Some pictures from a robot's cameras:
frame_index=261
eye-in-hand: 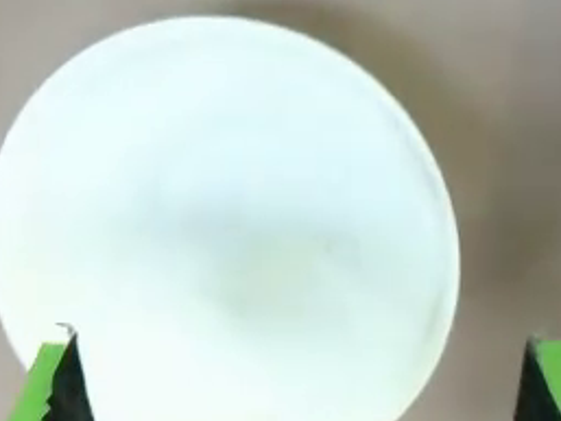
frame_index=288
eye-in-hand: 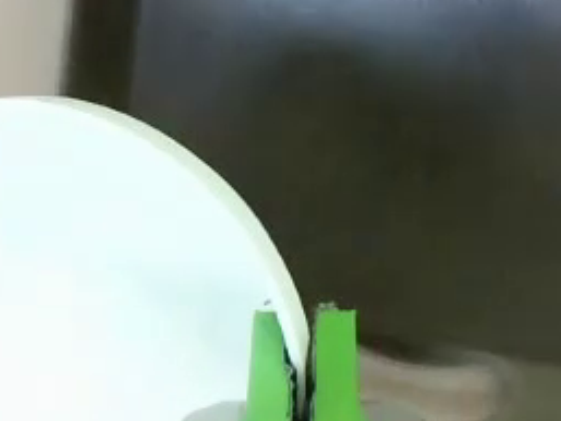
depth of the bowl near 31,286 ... 16 centimetres
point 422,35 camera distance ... 28 centimetres
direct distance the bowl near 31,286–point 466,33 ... 18 centimetres
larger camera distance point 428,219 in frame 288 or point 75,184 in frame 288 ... point 428,219 in frame 288
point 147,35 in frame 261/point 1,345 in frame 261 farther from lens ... point 1,345 in frame 261
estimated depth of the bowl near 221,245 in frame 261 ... 18 centimetres
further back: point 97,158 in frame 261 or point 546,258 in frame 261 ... point 546,258 in frame 261
